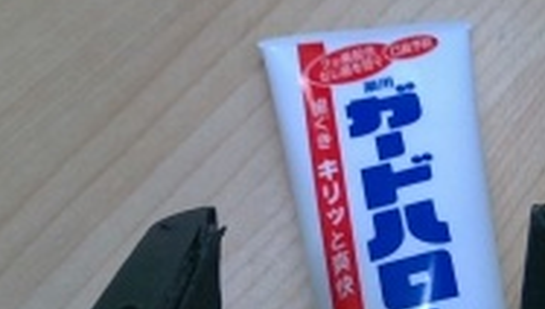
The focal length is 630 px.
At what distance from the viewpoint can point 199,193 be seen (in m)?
0.183

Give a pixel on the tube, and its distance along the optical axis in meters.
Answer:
(403, 307), 0.137 meters

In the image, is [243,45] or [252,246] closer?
[252,246]

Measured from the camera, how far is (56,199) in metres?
0.186

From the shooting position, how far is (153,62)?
0.199 m

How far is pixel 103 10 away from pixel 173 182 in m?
0.062

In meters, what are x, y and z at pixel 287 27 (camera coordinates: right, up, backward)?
(0.005, 0.038, -0.198)

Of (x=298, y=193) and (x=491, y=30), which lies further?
(x=491, y=30)

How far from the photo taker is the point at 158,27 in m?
0.202

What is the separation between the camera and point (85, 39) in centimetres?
20.3

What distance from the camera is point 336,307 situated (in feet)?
0.468

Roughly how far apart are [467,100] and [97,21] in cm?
11.5

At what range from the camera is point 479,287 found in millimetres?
141

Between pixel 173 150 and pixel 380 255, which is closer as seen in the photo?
pixel 380 255

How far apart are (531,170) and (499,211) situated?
1.5 centimetres

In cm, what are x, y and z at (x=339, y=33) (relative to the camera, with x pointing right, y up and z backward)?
(1.9, 3.4, -18.4)

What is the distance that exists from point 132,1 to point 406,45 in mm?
87

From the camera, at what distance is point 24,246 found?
18.2cm
